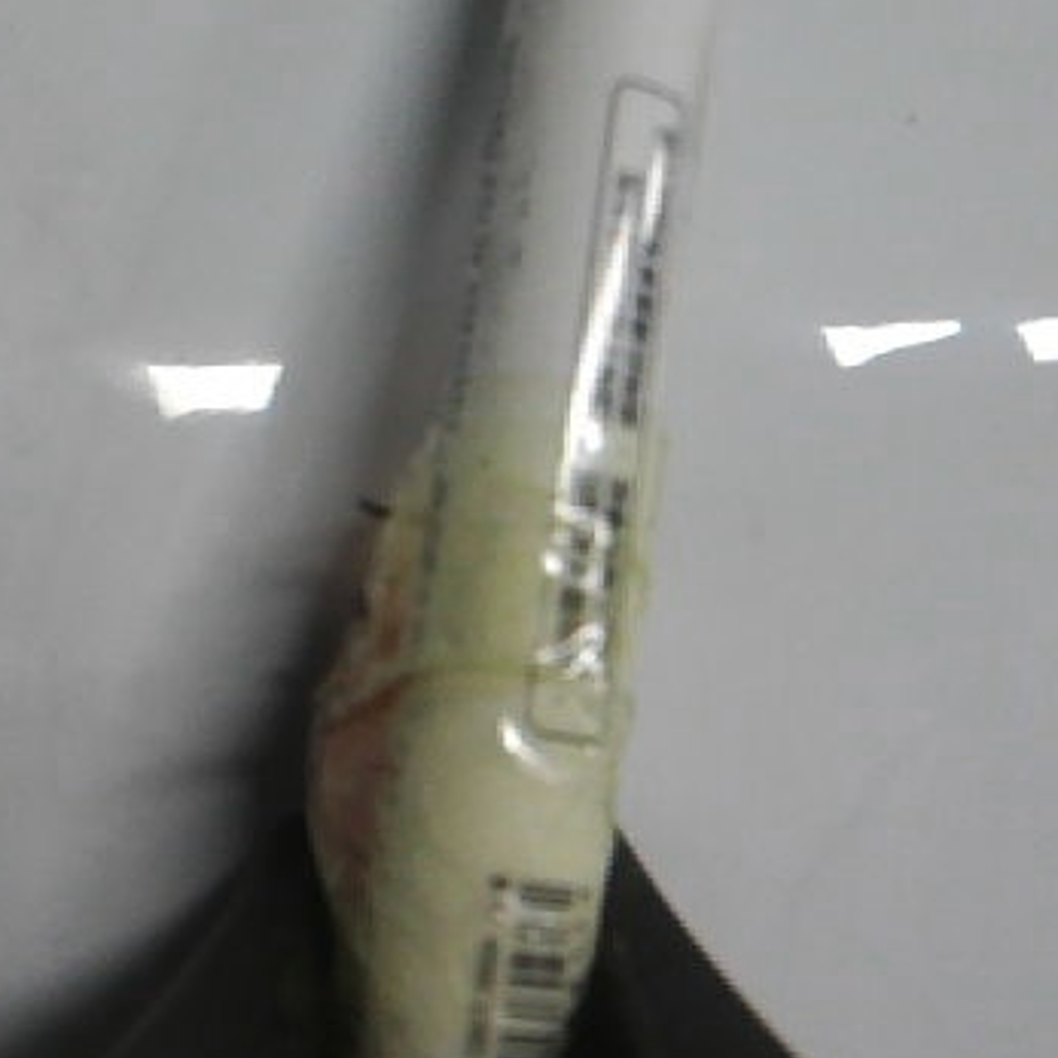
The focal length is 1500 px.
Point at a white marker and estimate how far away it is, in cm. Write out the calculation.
Location: (480, 690)
Opposite edges: (380, 542), (643, 575)
Span in pixels = √((643 - 380)² + (575 - 542)²) = 265 px
Real span ≈ 1.7 cm
Distance = focal length × real span / span in pixels = 1500 × 1.7 / 265 = 9.6 cm
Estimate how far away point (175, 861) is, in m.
0.101
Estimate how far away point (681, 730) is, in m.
0.114
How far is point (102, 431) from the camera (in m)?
0.101
